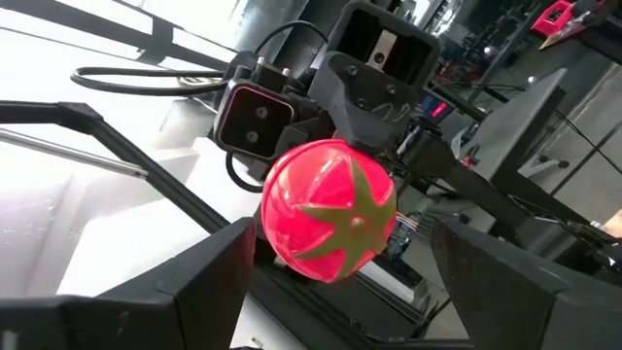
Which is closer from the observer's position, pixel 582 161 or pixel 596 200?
pixel 596 200

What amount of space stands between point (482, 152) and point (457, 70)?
9.778ft

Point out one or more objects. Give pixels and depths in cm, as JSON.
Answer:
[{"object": "green calyx", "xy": [352, 219], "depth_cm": 10.5}]

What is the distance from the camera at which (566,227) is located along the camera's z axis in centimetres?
47.6

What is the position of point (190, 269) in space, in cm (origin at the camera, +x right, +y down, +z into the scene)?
(-2.8, 2.1, 6.8)

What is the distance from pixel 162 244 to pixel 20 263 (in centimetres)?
103.1

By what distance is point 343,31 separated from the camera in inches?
7.25

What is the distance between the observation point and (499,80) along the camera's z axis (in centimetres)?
355.8

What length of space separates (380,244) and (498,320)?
4.5 centimetres

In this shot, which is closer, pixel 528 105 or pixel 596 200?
pixel 528 105

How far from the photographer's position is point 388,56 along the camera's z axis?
19.1 centimetres

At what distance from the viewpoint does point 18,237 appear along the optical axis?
2.223 meters

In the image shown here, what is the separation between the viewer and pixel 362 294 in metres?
3.093

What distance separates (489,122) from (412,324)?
2.265 meters

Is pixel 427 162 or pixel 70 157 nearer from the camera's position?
pixel 427 162

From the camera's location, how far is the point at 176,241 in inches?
124.99

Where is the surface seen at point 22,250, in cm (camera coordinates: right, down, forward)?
(-216.0, 55.0, 229.1)

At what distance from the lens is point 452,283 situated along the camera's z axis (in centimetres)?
9.2
